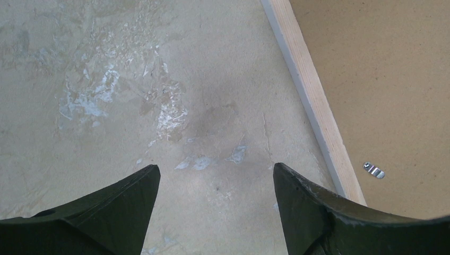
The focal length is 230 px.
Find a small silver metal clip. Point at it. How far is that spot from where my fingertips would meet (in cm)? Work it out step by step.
Where the fingertips would meet: at (216, 168), depth ≈ 14.8 cm
Small silver metal clip: at (369, 167), depth ≈ 21.0 cm
Forward = object depth − fingertip depth = 21.0 − 14.8 = 6.2 cm
Right of the fingertips ≈ 13.9 cm
Down from the fingertips ≈ 1.0 cm
Distance = √(forward² + right² + down²) = √(6.2² + 13.9² + 1.0²) = 15.3 cm
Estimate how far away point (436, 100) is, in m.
0.20
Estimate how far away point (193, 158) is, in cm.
21.9
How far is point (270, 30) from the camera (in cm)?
19.7
